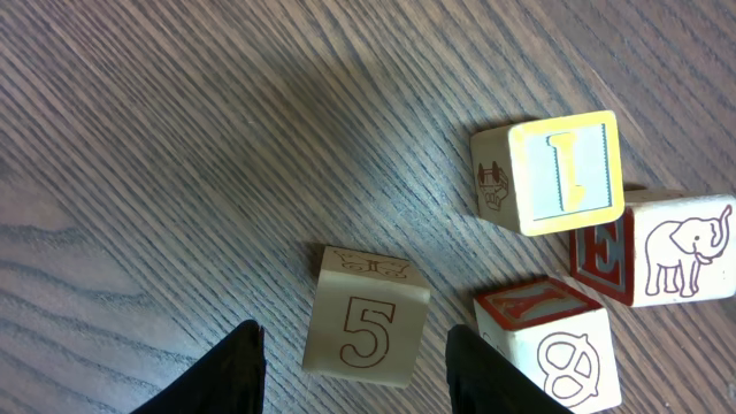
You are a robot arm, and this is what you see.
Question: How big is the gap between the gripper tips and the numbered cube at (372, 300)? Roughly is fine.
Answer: 1cm

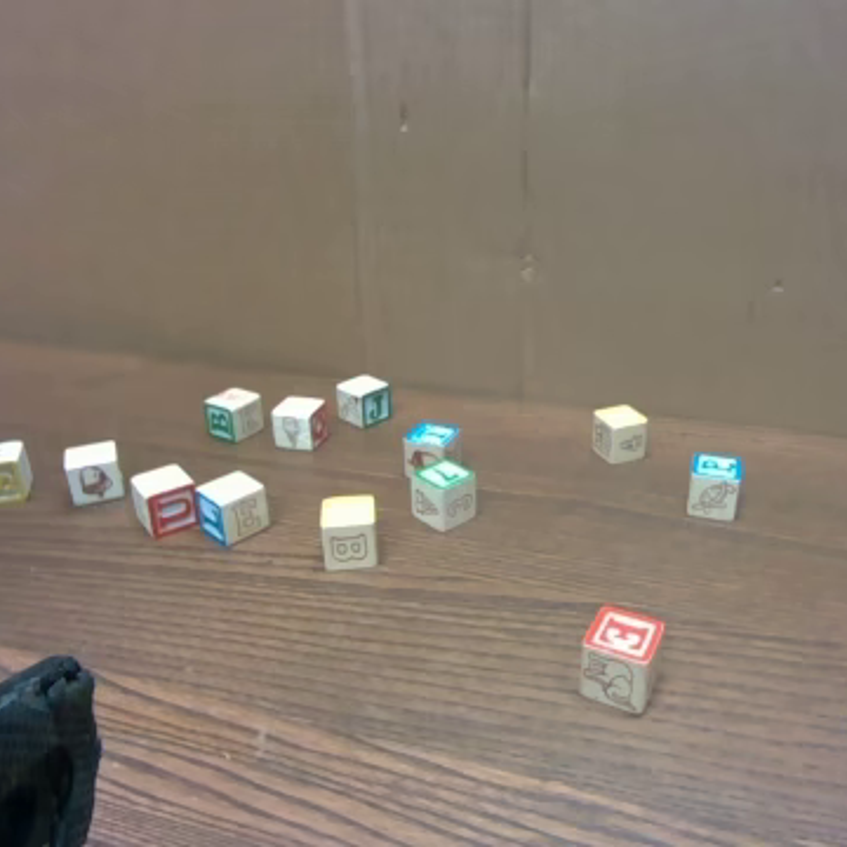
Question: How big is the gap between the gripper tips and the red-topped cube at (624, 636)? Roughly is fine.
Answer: 25cm

